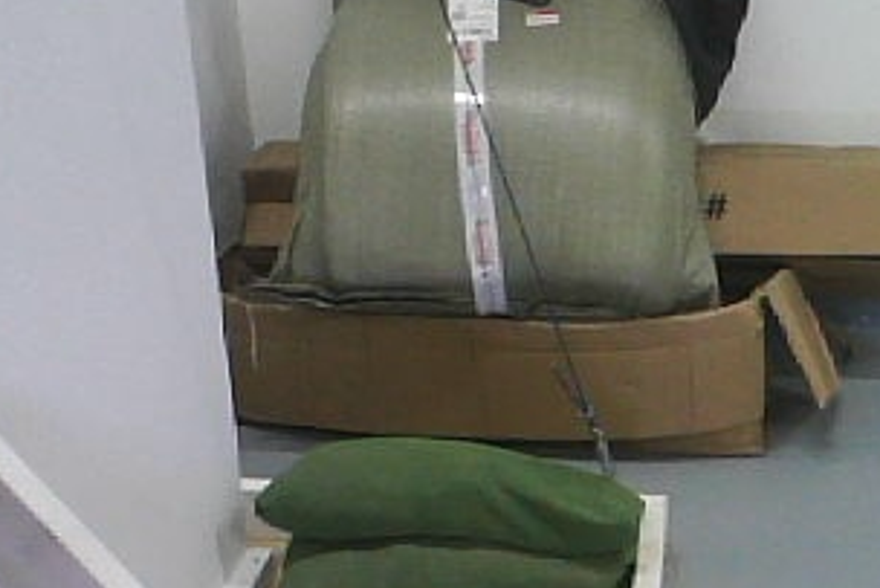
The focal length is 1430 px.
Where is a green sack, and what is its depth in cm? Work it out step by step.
Pixel: (357, 488)
Endpoints: (271, 484), (641, 506)
Size in the image = sqrt((641 - 271)^2 + (506 - 484)^2) = 371 px
Actual size ≈ 45.5 cm
Distance = focal length * actual size / size in the image = 1430 * 45.5 / 371 = 175.4 cm
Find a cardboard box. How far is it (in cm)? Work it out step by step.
Pixel: (858, 218)
Endpoints: (833, 288), (836, 149)
Size in the image = sqrt((836 - 833)^2 + (288 - 149)^2) = 139 px
Actual size ≈ 23.4 cm
Distance = focal length * actual size / size in the image = 1430 * 23.4 / 139 = 240.7 cm
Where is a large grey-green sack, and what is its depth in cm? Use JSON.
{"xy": [589, 88], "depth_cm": 206.9}
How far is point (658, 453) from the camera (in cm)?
223.7
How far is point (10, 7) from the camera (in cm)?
118.9
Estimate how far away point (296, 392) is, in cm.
223.9
